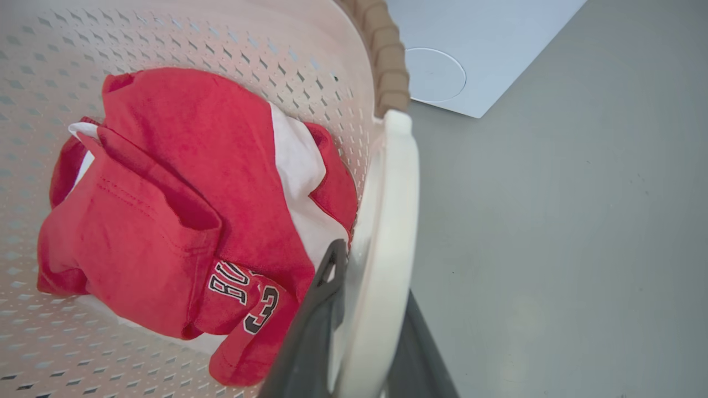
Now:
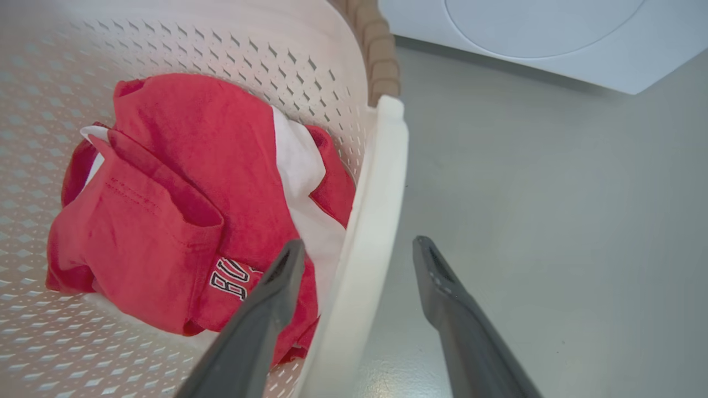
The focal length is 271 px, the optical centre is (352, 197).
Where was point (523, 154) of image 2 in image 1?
[443, 124]
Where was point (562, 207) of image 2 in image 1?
[461, 150]
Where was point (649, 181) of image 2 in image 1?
[504, 138]
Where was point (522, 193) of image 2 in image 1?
[442, 143]
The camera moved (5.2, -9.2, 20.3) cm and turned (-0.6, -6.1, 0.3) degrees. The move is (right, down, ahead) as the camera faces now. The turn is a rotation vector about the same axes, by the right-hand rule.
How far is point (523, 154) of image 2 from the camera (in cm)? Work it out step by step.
In image 1: (443, 124)
Lens distortion: small
With the camera's turn undone = (443, 124) rotated by (0.6, 6.1, -0.3) degrees = (476, 117)
Disparity in x = 476 - 523 = -47 px
Pixels from centre = 476 - 352 = 124 px
Depth = (focal length · move right - pixels from centre · move ahead) / disparity = (271 · 5.2 - 124 · 20.3) / (-47) = (1409.2 - 2517.2) / (-47) = -1108 / (-47) = 23.6 cm
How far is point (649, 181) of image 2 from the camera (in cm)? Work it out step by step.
In image 1: (504, 138)
Lens distortion: too large to triangulate
Depth by eye ≈ 21.1 cm
